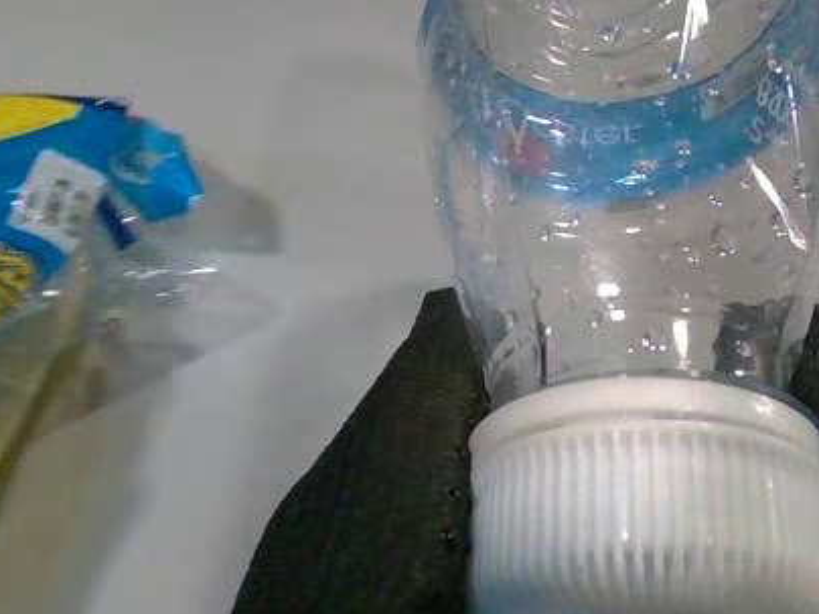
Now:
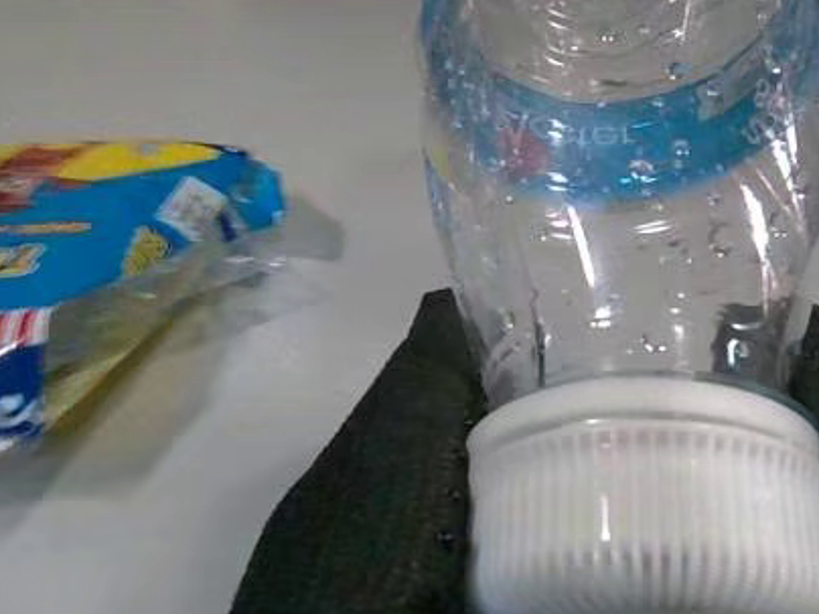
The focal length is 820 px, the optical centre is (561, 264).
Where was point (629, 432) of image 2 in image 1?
moved
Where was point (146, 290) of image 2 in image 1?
[17, 347]
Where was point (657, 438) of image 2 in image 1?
moved
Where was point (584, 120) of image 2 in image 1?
moved
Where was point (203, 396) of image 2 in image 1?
[130, 492]
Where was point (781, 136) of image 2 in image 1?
moved
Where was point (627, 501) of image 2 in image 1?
moved
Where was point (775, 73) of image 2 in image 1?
moved
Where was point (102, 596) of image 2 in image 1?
out of view
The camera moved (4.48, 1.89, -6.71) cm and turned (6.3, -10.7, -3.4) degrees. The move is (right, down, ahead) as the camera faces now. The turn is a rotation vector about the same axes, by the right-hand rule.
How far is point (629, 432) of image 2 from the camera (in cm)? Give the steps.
Match in image 1: it moved, so can't triangulate
Depth ≈ 6.2 cm
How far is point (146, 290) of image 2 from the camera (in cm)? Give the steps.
Match in image 1: (17, 347)
Lens distortion: small
With the camera's turn undone = (17, 347) rotated by (-6.3, 10.7, 3.4) degrees = (203, 401)
Shift in y = 401 − 290 = 111 px
Pixels from centre = 401 − 264 = 137 px
Depth = (focal length × move down − pixels from centre × move ahead) ÷ shift = (820 × 1.89 − 137 × (-6.71)) ÷ 111 = (1549.8 − (-919.27)) ÷ 111 = 2469.07 ÷ 111 = 22.2 cm
